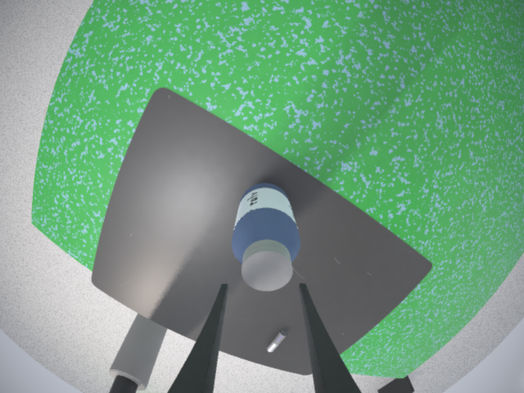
Question: Hey, is the hand aimed at the bottle at x=265, y=237 to within about 0.048 m? (Y/N)
Answer: Y.

Question: Sideways and up-down adjustment to point the claw at the battery at x=277, y=341?
Answer: Right by 0.019 m, down by 0.175 m.

Question: distance from fingertips to the spot at x=211, y=132?
Answer: ~0.137 m.

Question: Before grasping the spot at x=452, y=17, should you move the gripper right? (Y/N)
Answer: Y.

Question: to reach the spot at x=252, y=113 the gripper should move how much each direction in its frame
Answer: Left by 0.010 m, up by 0.110 m, forward by 0.090 m.

Question: Which way, up or down in its own camera frame, should the end effector shift to point directly at the spot at x=452, y=17?
Answer: Up.

